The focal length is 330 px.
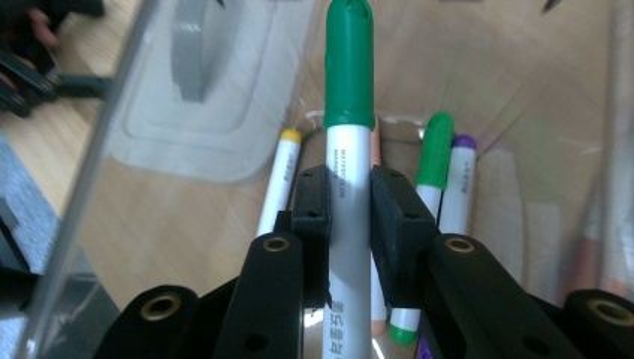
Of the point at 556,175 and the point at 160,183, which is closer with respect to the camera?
the point at 556,175

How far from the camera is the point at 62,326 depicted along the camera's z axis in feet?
0.861

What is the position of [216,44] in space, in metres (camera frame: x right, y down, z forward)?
(-0.084, -0.114, 0.273)

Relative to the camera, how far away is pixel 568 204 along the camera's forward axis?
0.611ft

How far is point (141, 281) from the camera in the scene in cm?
25.0

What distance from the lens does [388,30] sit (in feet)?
0.785

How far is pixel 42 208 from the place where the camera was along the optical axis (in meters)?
1.194

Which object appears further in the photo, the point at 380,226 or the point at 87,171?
the point at 87,171

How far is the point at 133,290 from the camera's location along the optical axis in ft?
0.823

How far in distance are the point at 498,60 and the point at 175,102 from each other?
0.801 feet

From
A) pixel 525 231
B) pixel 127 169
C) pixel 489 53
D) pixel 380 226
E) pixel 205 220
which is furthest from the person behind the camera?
pixel 127 169

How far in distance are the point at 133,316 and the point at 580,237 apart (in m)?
0.220

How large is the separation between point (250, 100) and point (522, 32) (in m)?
0.194

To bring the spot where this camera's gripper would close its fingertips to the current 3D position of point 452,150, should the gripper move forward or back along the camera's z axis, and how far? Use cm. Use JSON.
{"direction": "forward", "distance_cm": 8.2}

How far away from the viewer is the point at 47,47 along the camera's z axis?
12.07 inches

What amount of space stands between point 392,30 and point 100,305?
1.016ft

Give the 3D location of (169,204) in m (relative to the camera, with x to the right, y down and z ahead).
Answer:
(-0.117, 0.020, 0.258)

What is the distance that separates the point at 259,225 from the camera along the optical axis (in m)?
0.218

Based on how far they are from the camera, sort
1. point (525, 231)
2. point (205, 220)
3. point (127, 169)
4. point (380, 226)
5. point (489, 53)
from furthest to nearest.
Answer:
1. point (127, 169)
2. point (205, 220)
3. point (489, 53)
4. point (525, 231)
5. point (380, 226)

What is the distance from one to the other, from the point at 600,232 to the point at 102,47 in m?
0.428

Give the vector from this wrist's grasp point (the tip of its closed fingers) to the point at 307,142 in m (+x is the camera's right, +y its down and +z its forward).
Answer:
(-0.015, -0.033, 0.124)

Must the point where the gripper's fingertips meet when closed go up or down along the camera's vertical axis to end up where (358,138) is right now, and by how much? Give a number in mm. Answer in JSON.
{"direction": "up", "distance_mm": 20}

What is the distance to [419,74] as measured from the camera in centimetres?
22.6

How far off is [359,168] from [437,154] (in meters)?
0.105

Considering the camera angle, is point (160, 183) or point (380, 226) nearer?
point (380, 226)

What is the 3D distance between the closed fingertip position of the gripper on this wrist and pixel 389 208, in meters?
0.031

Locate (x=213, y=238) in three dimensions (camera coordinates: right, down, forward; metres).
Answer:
(-0.077, 0.044, 0.241)
